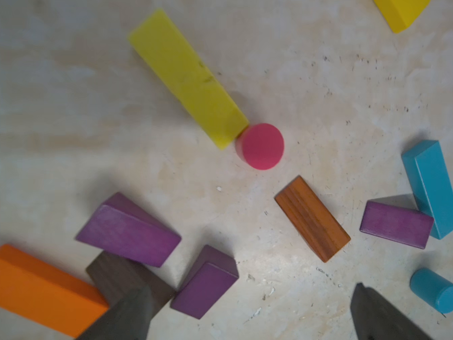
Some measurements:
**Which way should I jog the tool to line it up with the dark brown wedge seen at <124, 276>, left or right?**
left

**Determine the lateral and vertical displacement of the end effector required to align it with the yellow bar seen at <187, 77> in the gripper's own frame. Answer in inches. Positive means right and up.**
[-1.5, 2.8]

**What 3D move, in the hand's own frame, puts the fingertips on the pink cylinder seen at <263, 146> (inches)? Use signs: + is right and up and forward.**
[0.5, 1.2, 3.1]

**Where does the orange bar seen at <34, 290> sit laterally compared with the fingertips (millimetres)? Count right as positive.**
-143

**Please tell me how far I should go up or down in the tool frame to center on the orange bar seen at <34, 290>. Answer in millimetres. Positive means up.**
-50

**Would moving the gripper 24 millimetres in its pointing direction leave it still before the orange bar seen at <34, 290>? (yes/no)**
yes

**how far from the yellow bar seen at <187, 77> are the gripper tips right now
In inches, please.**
4.8

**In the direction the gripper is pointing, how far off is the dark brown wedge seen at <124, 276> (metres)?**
0.052

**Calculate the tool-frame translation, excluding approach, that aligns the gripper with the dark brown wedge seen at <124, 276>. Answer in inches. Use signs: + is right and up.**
[-3.5, -2.1]

